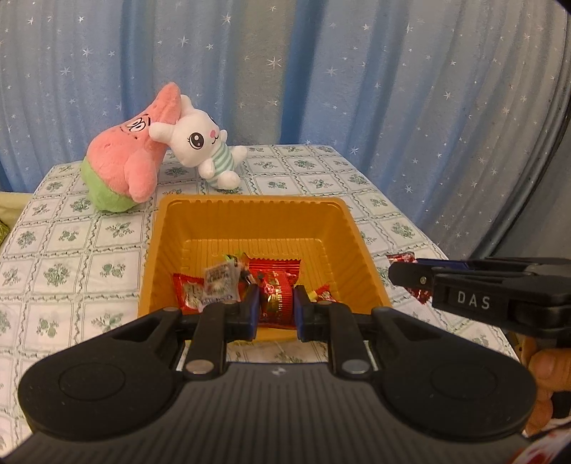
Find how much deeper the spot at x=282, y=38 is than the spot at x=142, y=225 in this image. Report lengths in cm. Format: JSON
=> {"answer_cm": 11.1}
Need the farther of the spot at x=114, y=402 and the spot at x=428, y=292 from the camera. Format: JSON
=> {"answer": "spot at x=428, y=292"}
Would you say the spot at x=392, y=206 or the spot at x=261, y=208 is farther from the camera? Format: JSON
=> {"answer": "spot at x=392, y=206"}
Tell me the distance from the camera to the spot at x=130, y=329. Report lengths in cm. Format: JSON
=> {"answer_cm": 7.4}
